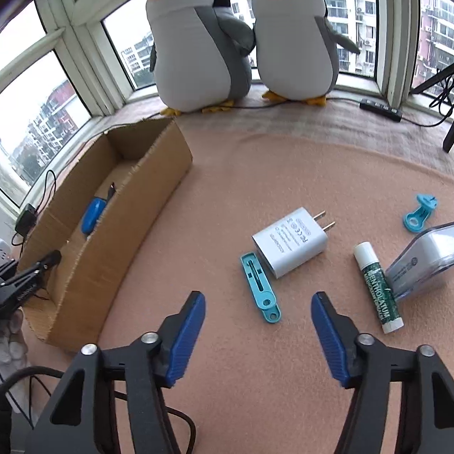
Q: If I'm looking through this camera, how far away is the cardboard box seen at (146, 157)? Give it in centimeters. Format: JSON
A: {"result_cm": 17.3}
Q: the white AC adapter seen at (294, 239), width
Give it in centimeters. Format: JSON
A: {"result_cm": 4.8}
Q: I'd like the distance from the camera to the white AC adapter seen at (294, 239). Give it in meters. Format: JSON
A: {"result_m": 0.157}
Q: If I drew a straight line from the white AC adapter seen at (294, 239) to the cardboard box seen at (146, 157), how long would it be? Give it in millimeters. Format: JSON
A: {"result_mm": 150}
